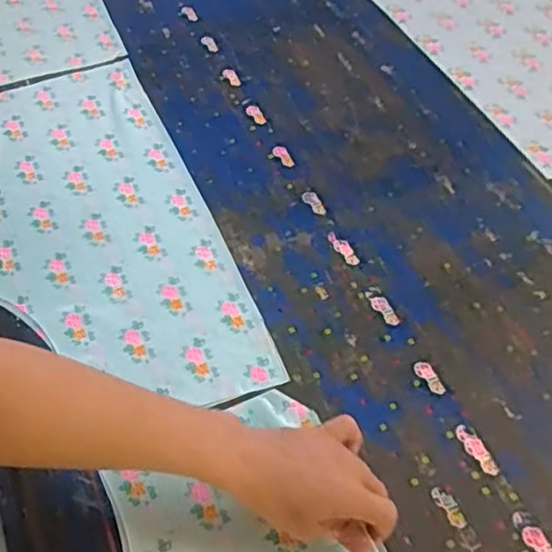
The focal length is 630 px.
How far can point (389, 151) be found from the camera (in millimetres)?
801

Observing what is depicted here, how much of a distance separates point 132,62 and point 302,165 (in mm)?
289

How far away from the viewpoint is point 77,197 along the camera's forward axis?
0.70 m

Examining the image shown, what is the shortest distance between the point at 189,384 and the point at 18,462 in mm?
200

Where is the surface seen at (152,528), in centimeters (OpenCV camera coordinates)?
(-10.4, 20.7, 52.4)

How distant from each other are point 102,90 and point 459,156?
45.5cm

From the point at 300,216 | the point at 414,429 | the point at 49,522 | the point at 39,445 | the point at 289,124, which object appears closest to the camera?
the point at 39,445

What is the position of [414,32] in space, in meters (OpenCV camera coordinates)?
(0.192, -0.354, 0.949)

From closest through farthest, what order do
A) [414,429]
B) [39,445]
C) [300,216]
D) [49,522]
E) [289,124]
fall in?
[39,445]
[49,522]
[414,429]
[300,216]
[289,124]

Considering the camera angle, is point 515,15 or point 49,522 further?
point 515,15

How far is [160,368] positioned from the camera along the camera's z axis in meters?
0.60

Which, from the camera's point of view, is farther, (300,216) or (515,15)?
(515,15)

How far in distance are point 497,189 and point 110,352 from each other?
1.580 feet

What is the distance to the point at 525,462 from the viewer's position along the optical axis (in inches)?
23.86

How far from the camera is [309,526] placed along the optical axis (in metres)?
0.49

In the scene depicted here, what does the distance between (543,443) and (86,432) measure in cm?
40.8

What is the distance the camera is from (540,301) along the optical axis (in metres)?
0.70

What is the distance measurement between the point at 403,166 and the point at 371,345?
250mm

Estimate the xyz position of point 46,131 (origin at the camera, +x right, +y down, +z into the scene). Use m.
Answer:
(-0.289, -0.182, 0.750)

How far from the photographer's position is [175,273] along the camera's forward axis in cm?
66.1

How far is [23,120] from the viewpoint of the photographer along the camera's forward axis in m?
0.76

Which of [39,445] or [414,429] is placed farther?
[414,429]

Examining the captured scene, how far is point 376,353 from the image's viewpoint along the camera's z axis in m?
0.65
